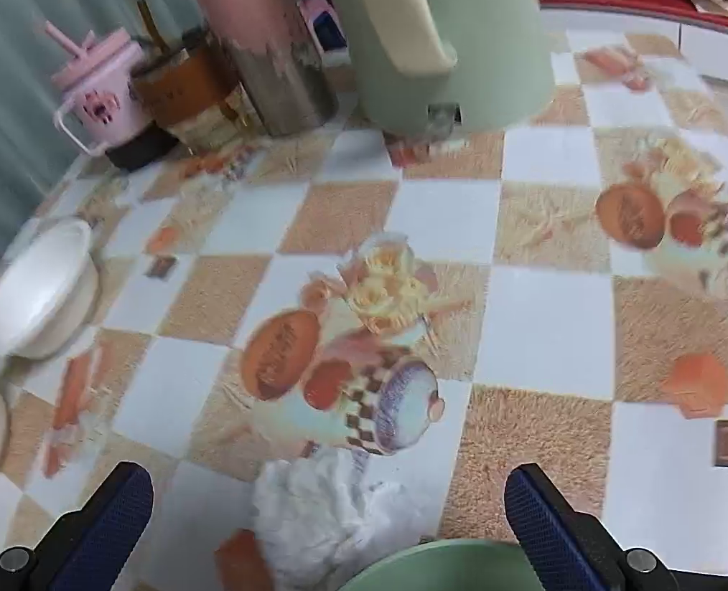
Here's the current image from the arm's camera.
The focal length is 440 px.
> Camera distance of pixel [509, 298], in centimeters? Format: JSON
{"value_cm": 20.1}
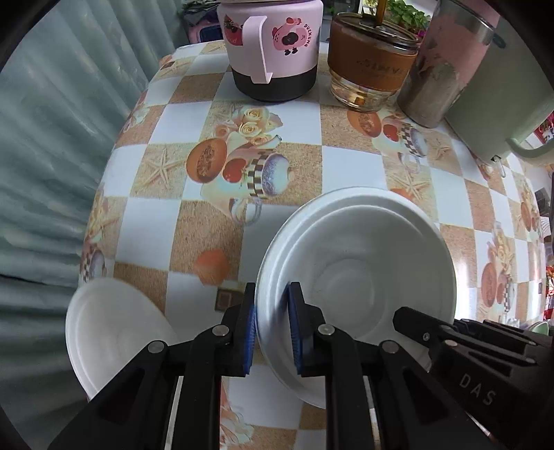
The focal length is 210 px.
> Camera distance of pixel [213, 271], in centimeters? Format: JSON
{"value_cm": 16.5}
